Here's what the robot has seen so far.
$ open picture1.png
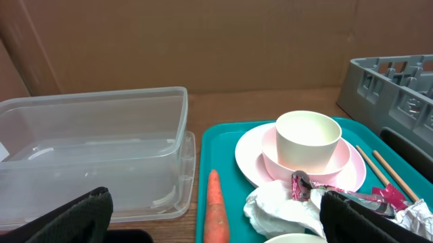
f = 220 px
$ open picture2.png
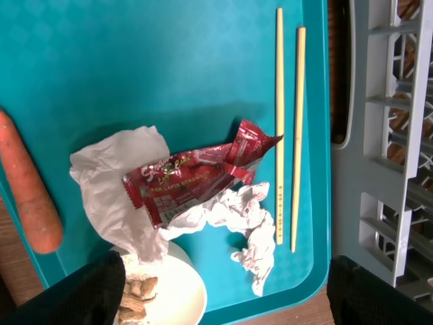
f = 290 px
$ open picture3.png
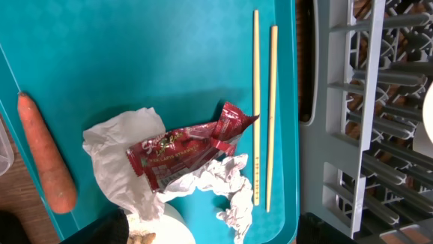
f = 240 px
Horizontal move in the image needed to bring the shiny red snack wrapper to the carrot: left.
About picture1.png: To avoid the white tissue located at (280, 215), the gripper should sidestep left.
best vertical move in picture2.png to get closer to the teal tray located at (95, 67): up
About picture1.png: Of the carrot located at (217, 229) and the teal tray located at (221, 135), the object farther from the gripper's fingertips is the teal tray.
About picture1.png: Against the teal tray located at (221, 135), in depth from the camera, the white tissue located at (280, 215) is closer.
